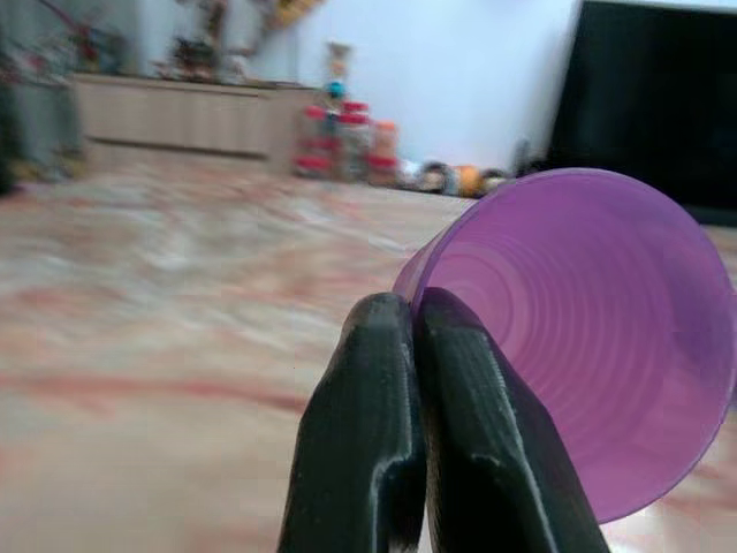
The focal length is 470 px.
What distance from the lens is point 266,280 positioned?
0.52 meters

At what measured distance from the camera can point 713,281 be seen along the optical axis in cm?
11.0

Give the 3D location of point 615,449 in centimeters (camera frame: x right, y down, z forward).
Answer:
(6.3, 4.5, 11.8)

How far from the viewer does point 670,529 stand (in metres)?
0.26

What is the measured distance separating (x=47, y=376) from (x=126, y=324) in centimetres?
8.0

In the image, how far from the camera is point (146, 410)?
12.34 inches

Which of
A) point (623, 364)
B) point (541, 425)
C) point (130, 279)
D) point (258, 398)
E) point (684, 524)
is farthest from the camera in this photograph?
point (130, 279)

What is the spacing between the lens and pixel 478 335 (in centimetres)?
7.2

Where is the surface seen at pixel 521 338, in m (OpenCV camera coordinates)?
(0.052, 0.022, 0.161)

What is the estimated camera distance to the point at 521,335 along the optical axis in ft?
0.53

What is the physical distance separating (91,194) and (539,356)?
0.88 metres

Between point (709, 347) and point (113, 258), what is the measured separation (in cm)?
56.5

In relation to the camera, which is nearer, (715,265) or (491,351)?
(491,351)

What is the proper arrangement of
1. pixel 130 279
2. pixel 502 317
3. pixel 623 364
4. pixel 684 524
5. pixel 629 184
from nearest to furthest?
pixel 629 184
pixel 623 364
pixel 502 317
pixel 684 524
pixel 130 279

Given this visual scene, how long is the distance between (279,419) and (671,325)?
25.5cm

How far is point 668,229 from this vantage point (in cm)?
11.2

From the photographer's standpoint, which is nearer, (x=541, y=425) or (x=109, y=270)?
(x=541, y=425)

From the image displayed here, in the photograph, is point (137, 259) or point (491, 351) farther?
point (137, 259)

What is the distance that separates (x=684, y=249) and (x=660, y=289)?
1.5 centimetres

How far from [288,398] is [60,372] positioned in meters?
0.17

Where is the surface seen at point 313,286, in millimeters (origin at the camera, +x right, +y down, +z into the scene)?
(-64, 11, 514)

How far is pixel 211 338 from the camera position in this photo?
399mm

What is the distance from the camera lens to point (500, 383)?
6.4cm
